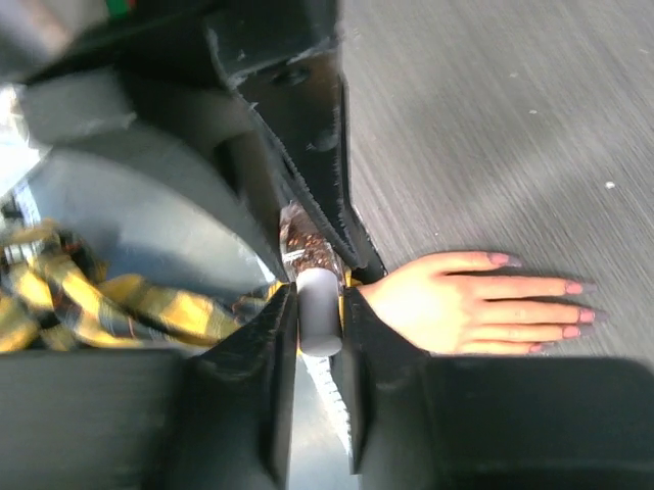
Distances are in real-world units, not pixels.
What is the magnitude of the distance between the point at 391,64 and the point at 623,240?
0.239 metres

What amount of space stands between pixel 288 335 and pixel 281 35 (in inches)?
2.43

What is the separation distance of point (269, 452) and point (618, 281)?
1.074ft

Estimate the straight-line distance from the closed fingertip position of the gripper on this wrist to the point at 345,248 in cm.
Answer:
2.0

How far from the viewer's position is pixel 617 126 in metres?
0.293

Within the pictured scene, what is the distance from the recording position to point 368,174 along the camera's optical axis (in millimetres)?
382

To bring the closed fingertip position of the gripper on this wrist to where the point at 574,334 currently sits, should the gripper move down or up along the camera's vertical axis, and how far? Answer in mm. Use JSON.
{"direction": "down", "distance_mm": 52}

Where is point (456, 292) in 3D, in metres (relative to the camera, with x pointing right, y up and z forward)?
(0.103, -0.039, 0.324)

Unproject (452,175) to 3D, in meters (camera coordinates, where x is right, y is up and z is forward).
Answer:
(0.108, 0.061, 0.348)

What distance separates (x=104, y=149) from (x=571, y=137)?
13.00 inches

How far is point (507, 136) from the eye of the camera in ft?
1.070

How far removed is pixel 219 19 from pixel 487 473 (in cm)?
7.3

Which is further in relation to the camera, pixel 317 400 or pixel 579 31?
pixel 317 400

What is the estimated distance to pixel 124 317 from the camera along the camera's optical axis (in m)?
0.427

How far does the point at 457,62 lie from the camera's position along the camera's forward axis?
0.339 meters

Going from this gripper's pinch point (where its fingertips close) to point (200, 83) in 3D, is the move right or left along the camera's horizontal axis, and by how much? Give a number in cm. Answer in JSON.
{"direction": "left", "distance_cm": 3.2}

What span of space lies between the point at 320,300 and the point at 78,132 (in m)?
0.089

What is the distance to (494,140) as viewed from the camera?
331mm

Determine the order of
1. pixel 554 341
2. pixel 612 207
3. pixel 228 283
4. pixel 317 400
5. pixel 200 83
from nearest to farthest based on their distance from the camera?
pixel 200 83 < pixel 612 207 < pixel 554 341 < pixel 317 400 < pixel 228 283

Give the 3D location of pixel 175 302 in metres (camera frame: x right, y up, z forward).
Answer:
(-0.170, -0.065, 0.444)

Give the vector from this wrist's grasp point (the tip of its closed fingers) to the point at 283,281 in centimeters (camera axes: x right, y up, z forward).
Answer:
(-1.6, 0.3, 1.6)

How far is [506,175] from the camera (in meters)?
0.329

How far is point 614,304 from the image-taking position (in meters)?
0.302

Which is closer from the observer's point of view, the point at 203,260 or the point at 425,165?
the point at 425,165

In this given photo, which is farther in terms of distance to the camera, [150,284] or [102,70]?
[150,284]

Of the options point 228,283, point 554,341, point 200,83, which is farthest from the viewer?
point 228,283

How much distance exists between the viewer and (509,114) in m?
0.324
